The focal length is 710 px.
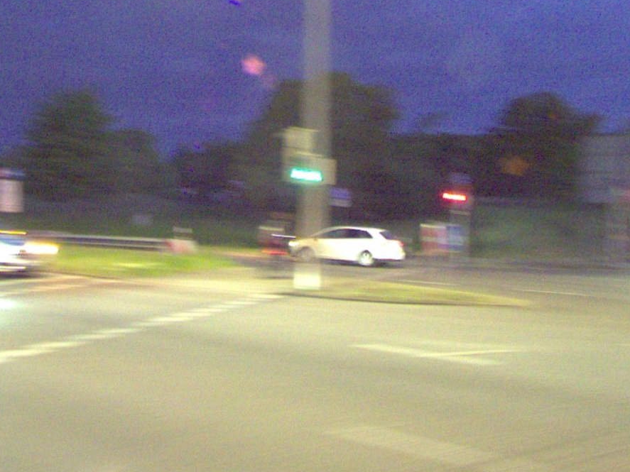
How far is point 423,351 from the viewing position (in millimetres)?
8804

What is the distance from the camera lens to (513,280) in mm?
21411

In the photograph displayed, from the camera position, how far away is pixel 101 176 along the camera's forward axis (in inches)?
1736

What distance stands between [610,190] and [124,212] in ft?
96.9

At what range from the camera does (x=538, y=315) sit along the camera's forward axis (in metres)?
13.1

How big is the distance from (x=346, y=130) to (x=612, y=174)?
49.9 ft

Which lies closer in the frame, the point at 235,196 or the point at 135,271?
the point at 135,271

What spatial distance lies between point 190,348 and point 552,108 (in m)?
62.9

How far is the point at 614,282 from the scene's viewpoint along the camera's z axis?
22.2 m

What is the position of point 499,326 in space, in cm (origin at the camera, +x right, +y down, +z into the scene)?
(268, 131, 1140)

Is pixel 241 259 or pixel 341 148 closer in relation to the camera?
pixel 241 259

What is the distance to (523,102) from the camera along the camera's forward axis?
215 ft

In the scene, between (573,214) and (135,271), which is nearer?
(135,271)

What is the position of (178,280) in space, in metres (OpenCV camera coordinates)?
(-3.23, 1.01, 16.55)

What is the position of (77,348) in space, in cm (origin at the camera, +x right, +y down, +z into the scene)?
(-262, 121, 752)

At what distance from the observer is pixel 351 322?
35.8 feet

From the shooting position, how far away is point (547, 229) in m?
42.2

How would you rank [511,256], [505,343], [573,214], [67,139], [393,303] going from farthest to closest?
1. [573,214]
2. [67,139]
3. [511,256]
4. [393,303]
5. [505,343]

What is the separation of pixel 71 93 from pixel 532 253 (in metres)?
28.8

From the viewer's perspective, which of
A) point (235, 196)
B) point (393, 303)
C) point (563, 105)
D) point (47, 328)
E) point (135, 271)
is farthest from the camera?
point (563, 105)

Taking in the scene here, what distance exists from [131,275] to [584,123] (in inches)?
2173

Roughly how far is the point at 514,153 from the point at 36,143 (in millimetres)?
45615

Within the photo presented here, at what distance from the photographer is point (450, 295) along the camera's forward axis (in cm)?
1501
